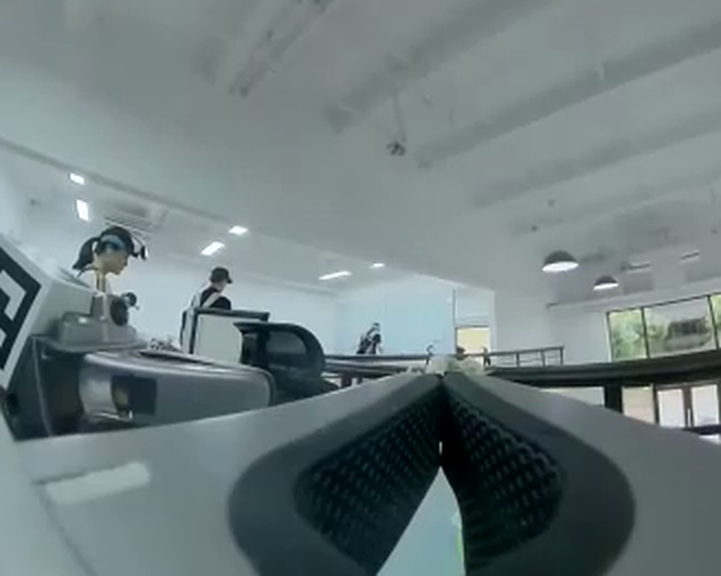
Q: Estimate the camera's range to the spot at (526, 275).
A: approx. 6.322 m
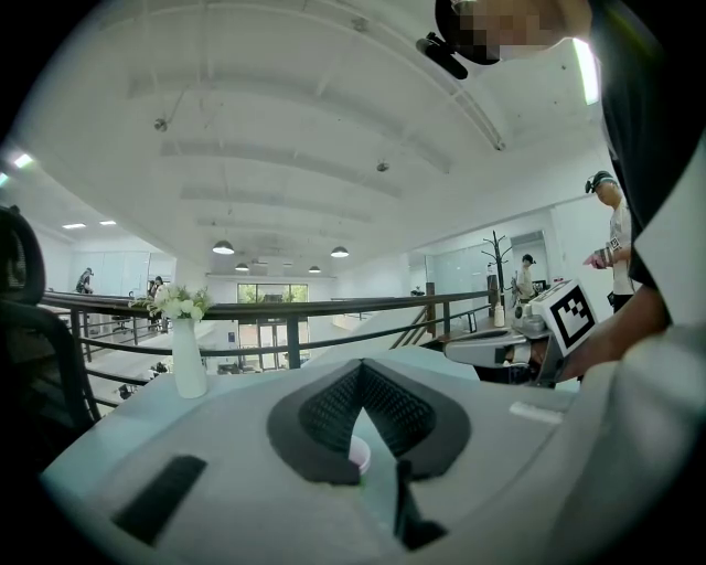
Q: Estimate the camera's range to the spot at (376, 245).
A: approx. 5.049 m
